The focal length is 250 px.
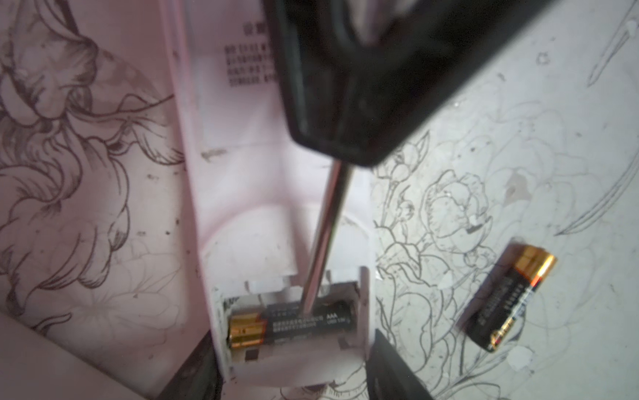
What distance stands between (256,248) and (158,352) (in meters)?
0.063

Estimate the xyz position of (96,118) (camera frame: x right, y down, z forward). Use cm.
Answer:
(-7.5, -2.6, 7.6)

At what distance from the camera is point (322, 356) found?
0.275ft

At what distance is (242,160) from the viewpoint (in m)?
0.069

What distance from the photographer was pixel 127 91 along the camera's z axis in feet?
0.251

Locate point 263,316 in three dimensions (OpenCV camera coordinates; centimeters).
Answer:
(-2.1, 3.9, 8.6)

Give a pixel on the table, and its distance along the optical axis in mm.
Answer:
(565, 140), 109 mm

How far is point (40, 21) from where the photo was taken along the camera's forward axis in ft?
0.227

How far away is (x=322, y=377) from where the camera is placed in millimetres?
86

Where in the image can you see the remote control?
[279, 216]

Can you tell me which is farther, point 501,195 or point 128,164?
point 501,195

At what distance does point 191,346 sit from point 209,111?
83 millimetres

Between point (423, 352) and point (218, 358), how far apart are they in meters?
0.085

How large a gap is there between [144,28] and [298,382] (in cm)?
12.3

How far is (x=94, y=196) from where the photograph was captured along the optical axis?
0.078m

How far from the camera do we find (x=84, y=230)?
0.259ft

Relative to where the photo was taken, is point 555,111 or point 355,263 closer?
point 355,263

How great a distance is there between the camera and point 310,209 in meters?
0.073
